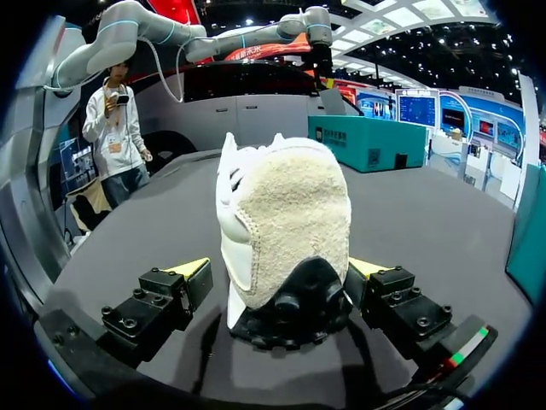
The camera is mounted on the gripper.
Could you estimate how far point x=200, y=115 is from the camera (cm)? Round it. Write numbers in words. two hundred nineteen centimetres
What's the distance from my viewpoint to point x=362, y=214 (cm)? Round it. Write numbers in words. twenty-four centimetres
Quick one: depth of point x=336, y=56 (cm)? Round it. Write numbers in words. four hundred twenty-one centimetres
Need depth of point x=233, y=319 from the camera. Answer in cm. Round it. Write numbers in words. ten centimetres
